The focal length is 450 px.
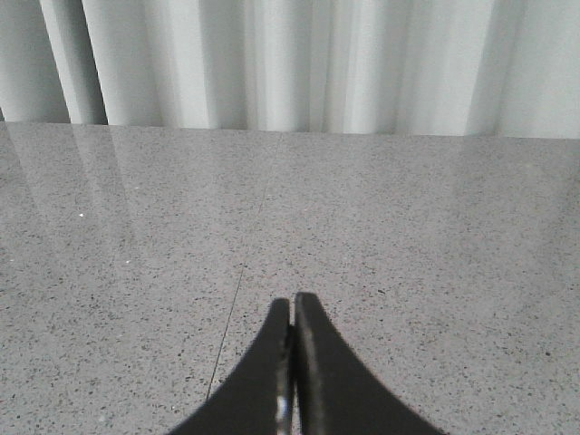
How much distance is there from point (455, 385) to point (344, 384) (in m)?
0.27

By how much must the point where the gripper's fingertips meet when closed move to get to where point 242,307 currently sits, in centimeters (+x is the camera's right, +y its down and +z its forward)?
(-4.0, 5.0, 24.9)

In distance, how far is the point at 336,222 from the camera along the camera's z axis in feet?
1.56

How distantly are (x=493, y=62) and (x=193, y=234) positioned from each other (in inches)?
19.03

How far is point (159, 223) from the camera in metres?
0.47

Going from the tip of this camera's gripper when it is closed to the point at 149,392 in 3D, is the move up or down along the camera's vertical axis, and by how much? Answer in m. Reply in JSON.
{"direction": "down", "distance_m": 0.091}

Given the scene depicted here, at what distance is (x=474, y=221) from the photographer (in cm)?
47.7

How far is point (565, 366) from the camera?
1.041 feet

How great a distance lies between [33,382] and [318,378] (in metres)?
0.30

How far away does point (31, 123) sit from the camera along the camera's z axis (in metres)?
0.72

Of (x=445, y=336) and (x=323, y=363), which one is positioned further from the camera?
(x=445, y=336)

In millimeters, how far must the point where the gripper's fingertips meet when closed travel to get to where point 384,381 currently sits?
218

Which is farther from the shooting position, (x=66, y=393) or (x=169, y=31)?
(x=169, y=31)

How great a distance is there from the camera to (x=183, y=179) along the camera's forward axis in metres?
0.56

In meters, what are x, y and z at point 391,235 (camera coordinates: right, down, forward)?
(0.106, 0.029, 0.454)

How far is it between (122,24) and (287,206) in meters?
0.38

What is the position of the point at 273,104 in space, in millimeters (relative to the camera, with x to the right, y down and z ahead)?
(-21, -158, 689)

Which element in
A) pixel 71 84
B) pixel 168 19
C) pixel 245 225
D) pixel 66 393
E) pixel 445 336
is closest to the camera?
pixel 66 393

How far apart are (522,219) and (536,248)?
5.1 centimetres

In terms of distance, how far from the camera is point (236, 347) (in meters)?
0.33

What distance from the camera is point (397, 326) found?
0.35 meters

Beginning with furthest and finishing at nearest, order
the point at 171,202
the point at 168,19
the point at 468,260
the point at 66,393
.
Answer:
the point at 168,19 → the point at 171,202 → the point at 468,260 → the point at 66,393

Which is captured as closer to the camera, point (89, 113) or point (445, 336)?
point (445, 336)

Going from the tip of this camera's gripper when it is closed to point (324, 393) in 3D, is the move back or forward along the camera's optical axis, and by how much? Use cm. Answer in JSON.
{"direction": "back", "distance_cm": 4.5}

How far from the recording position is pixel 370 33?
0.62 m

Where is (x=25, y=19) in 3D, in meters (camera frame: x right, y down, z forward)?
(-0.386, -0.277, 0.664)

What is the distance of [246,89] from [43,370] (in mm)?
501
